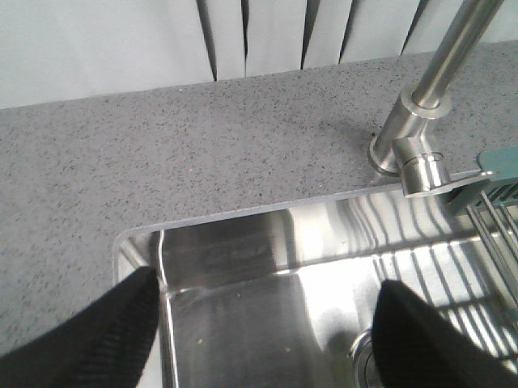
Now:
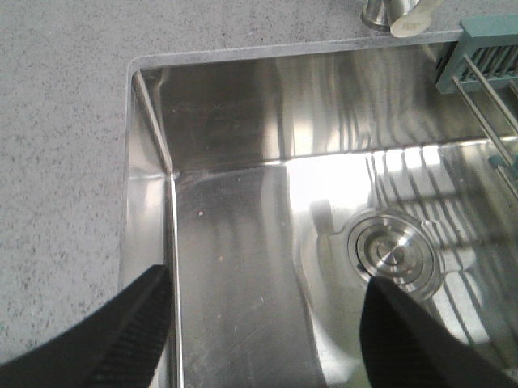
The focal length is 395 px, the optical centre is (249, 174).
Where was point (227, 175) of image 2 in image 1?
[227, 289]
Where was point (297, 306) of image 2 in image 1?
out of view
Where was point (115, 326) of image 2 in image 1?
on the gripper
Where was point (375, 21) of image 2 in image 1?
[383, 165]
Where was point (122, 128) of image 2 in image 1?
hidden
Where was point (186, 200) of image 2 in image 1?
[185, 324]
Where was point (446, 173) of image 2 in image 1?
[457, 275]
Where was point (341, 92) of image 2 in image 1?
[348, 221]
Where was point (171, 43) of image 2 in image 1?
[161, 204]
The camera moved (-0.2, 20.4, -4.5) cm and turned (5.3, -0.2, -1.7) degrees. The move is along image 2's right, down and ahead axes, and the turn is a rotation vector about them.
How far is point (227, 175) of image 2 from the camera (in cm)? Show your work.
Same point in image 1: (227, 289)
Lens distortion: small
Corrected for the turn = (227, 289) rotated by (-5.3, 0.2, 1.7) degrees = (224, 329)
Disparity in y = 329 − 175 = 154 px
Pixels from centre = 329 − 174 = 155 px
Depth = (focal length × move down − pixels from centre × move ahead) / disparity = (395 × 20.4 − 155 × (-4.5)) / 154 = (8058 − (-697.5)) / 154 = 8755.5 / 154 = 56.9 cm
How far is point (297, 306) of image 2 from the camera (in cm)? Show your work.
Same point in image 1: out of view, so can't triangulate
Estimated depth ≈ 47.2 cm
